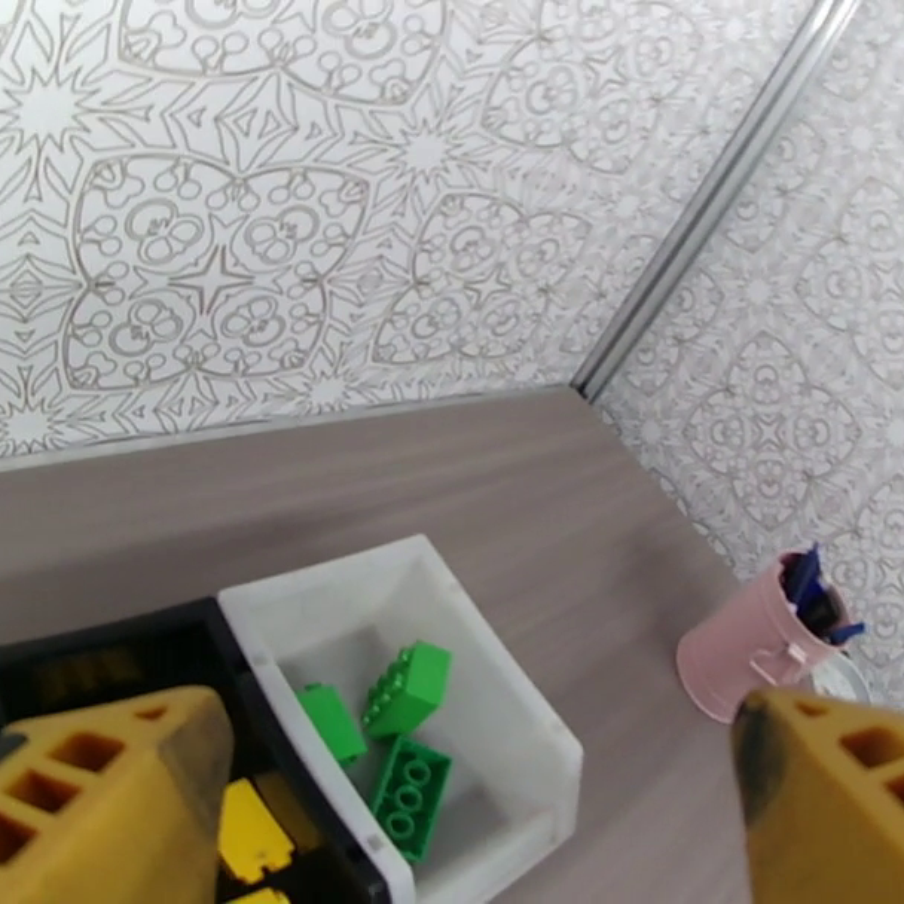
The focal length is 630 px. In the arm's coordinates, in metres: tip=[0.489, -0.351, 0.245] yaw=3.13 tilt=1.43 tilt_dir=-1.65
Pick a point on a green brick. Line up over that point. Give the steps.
Green brick: pixel (321, 701)
Where the gripper would land: (265, 887)
Gap right in the image ≈ 0.012 m
Gap up in the image ≈ 0.101 m
Image right, in the arm's axes = (cos(yaw), sin(yaw)) = (cos(3.13), sin(3.13)) = (-1.000, 0.012)
Image up, in the arm's axes = (-sin(yaw), cos(yaw)) = (-0.012, -1.000)
Move = gap right × image right + gap up × image up = 0.012 × (-1.000, 0.012) + 0.101 × (-0.012, -1.000) = (-0.013, -0.101) m
Goal = tip + move = (0.489, -0.351) + (-0.013, -0.101) = (0.476, -0.452) m
Length of the move = √((-0.013)² + (-0.101)²) = 0.102 m
Lined up before the move (within 0.02 m)? 0.102 ≥ 0.02, so no
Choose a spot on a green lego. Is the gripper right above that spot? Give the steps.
Green lego: pixel (409, 692)
Where the gripper would land: (265, 887)
Gap right in the image ≈ 0.045 m
Gap up in the image ≈ 0.102 m
Image right, in the arm's axes = (cos(yaw), sin(yaw)) = (cos(3.13), sin(3.13)) = (-1.000, 0.012)
Image up, in the arm's axes = (-sin(yaw), cos(yaw)) = (-0.012, -1.000)
Move = gap right × image right + gap up × image up = 0.045 × (-1.000, 0.012) + 0.102 × (-0.012, -1.000) = (-0.046, -0.101) m
Goal = tip + move = (0.489, -0.351) + (-0.046, -0.101) = (0.443, -0.452) m
Length of the move = √((-0.046)² + (-0.101)²) = 0.111 m
Lined up (within 0.02 m)? 0.111 ≥ 0.02, so no
